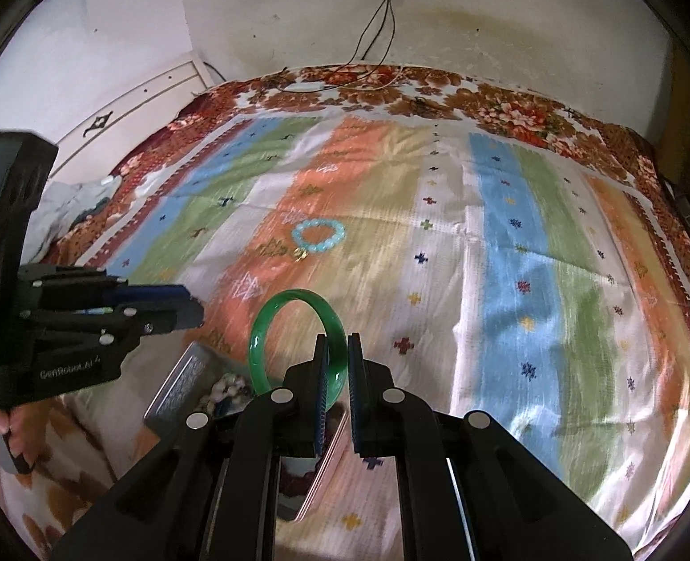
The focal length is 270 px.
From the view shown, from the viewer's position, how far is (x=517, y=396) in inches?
8.39

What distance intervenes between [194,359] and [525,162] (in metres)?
0.694

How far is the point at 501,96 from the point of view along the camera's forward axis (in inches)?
25.36

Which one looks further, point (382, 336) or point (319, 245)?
point (319, 245)

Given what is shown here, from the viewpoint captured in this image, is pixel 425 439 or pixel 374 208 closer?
pixel 425 439

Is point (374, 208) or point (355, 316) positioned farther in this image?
point (374, 208)

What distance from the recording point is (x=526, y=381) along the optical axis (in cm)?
22.1

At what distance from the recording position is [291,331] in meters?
0.280

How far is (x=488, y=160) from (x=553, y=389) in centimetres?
46.5

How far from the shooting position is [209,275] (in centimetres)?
33.1

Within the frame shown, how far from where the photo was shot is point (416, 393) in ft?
0.746

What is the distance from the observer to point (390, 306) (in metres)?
0.292

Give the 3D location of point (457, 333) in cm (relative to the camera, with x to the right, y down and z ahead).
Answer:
(11.6, 5.4, 26.2)

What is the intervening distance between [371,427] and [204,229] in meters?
0.417

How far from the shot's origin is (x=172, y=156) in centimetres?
61.4

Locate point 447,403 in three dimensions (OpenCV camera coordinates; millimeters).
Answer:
(91, 109, 213)

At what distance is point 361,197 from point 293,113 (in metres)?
0.498
